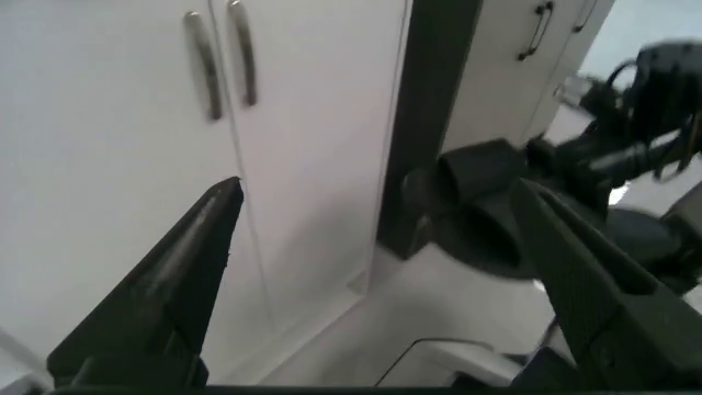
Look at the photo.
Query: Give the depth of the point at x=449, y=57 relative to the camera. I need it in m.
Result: About 0.644 m
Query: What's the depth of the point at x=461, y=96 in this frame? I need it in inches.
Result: About 27.9 in
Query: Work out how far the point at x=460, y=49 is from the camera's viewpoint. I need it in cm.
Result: About 62.8 cm
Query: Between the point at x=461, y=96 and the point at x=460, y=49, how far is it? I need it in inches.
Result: About 4.0 in
